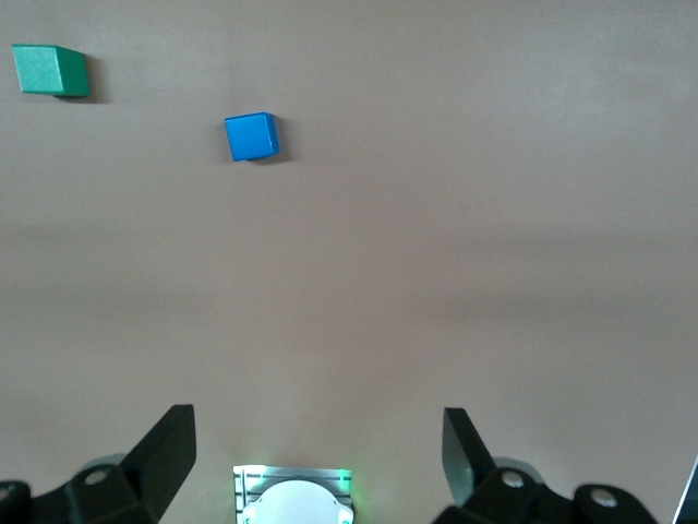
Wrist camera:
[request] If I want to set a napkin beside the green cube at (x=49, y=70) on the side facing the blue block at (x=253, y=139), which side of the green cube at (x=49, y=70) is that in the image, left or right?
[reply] right
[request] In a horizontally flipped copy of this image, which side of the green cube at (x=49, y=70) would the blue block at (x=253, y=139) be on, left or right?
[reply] left
